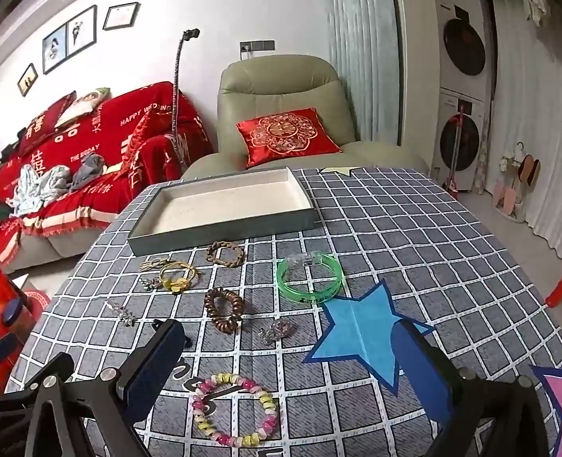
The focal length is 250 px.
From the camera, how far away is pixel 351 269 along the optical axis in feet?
0.935

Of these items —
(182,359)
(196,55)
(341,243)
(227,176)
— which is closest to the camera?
(182,359)

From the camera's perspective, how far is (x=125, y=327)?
0.739 feet

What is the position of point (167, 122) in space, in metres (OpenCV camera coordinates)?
(-0.624, -0.597, 1.160)

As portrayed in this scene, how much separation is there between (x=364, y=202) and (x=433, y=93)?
1.188 meters

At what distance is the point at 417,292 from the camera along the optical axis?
9.52 inches

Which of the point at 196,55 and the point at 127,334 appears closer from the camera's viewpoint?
the point at 127,334

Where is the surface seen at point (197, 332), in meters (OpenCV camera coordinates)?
(-0.086, 0.104, 0.221)

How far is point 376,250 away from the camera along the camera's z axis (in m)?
0.313

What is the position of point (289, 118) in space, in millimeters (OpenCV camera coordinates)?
(40, -544, 1123)

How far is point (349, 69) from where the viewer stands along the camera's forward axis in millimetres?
1276

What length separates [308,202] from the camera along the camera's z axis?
385 mm

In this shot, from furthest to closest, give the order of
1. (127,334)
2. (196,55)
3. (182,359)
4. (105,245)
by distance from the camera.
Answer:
(196,55) > (105,245) > (127,334) > (182,359)

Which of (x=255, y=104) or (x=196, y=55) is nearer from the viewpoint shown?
(x=255, y=104)

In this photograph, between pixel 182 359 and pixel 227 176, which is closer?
pixel 182 359

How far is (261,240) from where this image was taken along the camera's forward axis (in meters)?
0.352

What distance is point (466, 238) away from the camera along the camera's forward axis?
0.319 m

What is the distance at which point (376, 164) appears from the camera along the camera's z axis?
876 millimetres

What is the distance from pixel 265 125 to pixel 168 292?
3.314 feet

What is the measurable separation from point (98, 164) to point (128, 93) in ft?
1.800

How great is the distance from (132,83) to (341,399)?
218.2 centimetres

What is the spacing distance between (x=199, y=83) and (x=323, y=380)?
1.925 meters

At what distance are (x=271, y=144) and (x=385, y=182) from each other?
2.062ft
